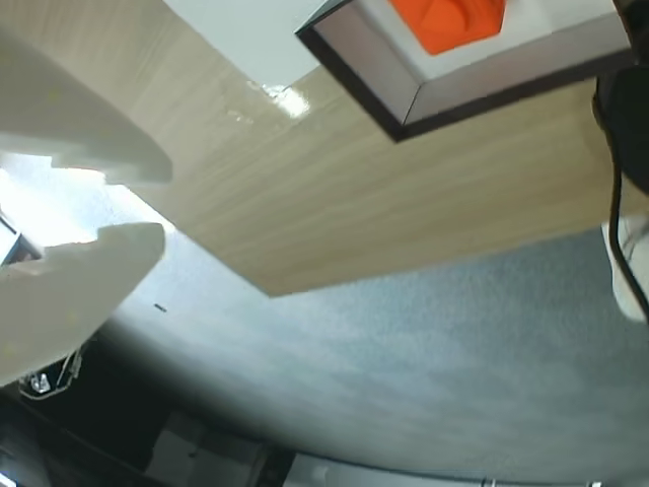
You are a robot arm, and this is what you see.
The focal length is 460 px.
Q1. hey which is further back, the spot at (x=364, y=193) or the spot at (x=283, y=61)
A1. The spot at (x=364, y=193)

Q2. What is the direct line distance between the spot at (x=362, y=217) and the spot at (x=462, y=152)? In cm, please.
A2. About 14.7 cm

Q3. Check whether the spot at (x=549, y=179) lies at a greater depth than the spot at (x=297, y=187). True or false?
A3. False

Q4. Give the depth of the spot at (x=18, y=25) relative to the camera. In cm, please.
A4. About 40.4 cm

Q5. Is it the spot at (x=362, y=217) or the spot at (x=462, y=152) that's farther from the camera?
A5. The spot at (x=362, y=217)

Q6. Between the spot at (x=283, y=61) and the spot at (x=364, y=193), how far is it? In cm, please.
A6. About 15.1 cm

